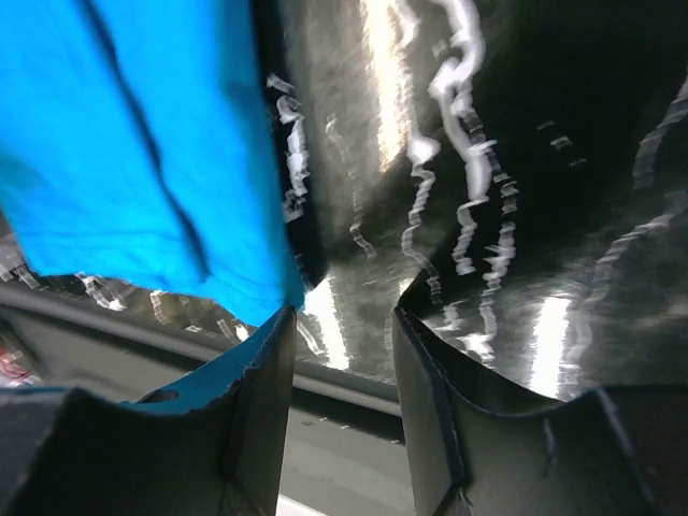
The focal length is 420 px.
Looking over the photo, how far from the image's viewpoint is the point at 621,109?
0.285 ft

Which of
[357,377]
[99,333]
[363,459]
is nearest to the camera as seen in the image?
[357,377]

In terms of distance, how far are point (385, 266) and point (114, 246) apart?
119 mm

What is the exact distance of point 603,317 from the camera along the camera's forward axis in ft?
0.38

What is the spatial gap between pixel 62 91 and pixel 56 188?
5.6 centimetres

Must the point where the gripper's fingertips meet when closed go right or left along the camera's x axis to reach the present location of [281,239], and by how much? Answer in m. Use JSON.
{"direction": "left", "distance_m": 0.020}

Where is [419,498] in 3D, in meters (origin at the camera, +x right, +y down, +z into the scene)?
(0.017, 0.058, 0.102)

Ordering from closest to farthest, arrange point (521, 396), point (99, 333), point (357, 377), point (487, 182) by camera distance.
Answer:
point (521, 396) → point (487, 182) → point (357, 377) → point (99, 333)

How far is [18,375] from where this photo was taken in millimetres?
441

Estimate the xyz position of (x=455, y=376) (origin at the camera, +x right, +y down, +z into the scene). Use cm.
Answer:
(2.2, 2.3, 8.6)

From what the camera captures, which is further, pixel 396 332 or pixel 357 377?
pixel 357 377

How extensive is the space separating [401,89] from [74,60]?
0.348 ft

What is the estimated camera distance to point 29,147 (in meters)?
0.17

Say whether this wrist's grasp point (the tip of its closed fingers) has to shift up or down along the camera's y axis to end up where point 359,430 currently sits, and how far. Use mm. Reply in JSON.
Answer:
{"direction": "down", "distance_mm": 65}

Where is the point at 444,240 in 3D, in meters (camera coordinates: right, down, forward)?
(0.028, -0.007, 0.125)

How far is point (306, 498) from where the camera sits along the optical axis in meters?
0.29

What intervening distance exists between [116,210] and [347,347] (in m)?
0.11

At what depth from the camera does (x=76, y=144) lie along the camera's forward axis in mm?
157

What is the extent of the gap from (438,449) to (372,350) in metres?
0.09

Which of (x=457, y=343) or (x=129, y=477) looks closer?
(x=129, y=477)

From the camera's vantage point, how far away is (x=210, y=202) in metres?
0.14

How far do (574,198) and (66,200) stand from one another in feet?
0.65

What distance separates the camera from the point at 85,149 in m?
0.16

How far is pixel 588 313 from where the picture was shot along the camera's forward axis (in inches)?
4.64

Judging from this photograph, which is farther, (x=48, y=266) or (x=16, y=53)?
(x=48, y=266)

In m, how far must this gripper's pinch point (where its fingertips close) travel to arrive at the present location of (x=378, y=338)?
0.02

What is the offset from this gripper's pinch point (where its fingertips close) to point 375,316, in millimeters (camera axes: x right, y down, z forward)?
(12, 1, 8)
